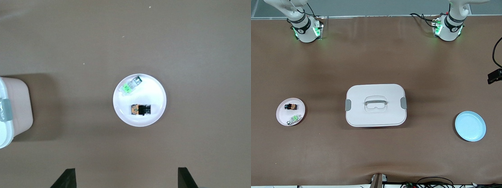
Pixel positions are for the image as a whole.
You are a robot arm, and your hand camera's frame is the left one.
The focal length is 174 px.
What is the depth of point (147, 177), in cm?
66.1
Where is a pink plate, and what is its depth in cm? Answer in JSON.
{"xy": [157, 91], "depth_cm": 60.5}
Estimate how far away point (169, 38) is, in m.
0.580
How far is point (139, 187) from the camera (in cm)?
67.0
